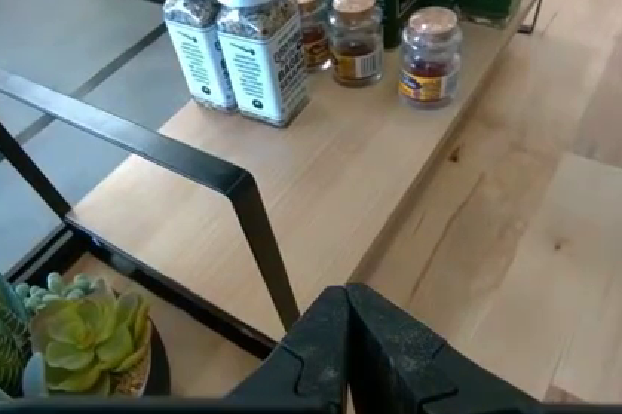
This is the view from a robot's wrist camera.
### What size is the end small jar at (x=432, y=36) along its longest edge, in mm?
66

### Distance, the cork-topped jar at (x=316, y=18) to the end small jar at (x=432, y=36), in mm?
93

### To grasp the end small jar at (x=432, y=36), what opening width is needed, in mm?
39

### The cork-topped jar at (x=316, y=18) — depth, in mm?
357

